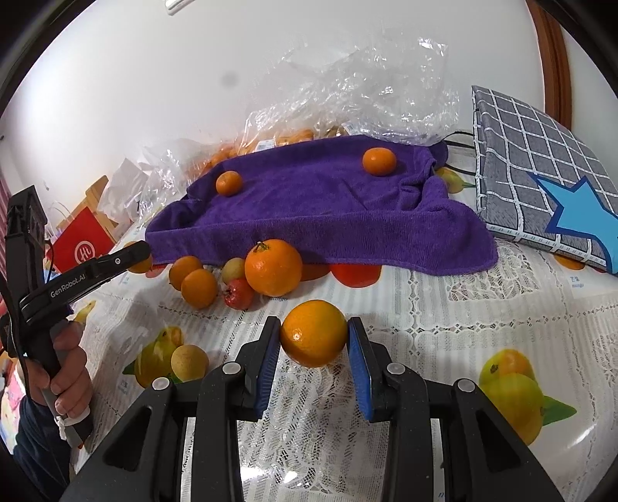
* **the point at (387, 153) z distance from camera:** 9.6 in
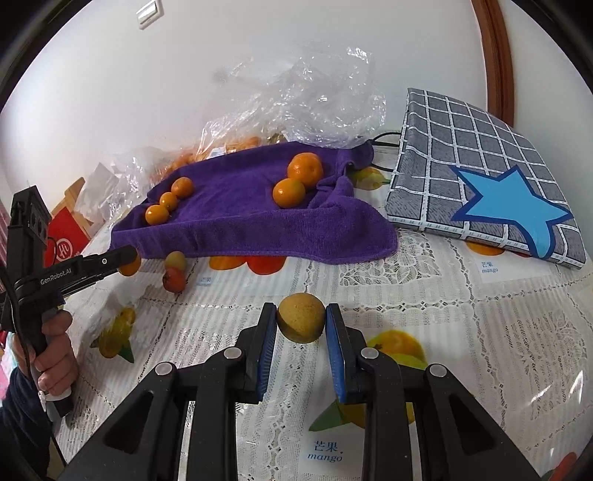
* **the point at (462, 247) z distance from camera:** 6.2 in
